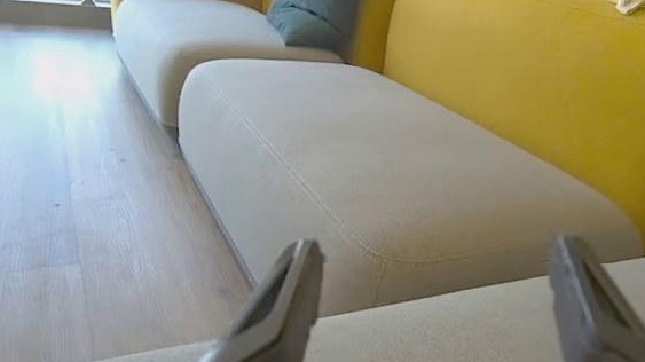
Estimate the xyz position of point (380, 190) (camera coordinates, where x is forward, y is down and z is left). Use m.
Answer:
(0.849, 0.017, -0.088)

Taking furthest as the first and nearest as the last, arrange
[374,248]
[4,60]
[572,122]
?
[4,60], [572,122], [374,248]

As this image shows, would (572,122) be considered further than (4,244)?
No

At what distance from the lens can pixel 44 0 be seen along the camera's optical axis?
3.54 meters

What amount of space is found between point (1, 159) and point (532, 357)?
166.0cm

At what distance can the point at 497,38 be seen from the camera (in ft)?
4.22

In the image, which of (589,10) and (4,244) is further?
(4,244)

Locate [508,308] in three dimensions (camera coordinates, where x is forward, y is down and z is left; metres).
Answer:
(0.571, 0.133, -0.190)

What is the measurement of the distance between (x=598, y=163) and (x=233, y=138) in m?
0.71

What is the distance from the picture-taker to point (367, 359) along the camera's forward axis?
0.49 m

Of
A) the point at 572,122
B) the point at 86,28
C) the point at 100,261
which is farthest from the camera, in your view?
the point at 86,28

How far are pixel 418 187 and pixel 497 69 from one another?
0.55m

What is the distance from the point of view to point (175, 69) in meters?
1.76

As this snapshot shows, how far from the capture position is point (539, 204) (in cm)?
84.6

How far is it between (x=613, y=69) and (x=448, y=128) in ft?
1.10

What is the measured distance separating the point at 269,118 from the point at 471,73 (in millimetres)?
527

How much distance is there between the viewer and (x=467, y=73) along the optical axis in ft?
4.50

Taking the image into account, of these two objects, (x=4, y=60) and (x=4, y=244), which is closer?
(x=4, y=244)

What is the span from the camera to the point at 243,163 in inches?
43.95

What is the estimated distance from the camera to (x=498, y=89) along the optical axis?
126.6 centimetres

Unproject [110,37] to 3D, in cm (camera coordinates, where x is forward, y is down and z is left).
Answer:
(337.3, -78.0, 112.8)

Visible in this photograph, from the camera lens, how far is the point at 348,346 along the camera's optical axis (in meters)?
0.51

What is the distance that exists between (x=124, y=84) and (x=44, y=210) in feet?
3.83
